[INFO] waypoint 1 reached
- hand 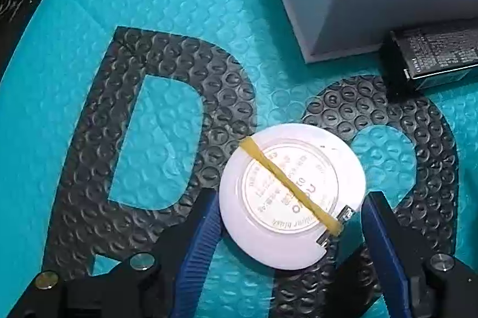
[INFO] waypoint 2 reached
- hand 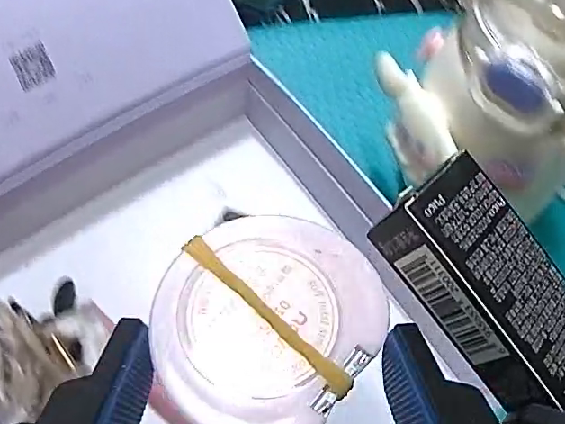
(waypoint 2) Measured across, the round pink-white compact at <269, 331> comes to 49 millimeters.
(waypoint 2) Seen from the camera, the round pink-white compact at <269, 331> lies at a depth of 116 millimeters.
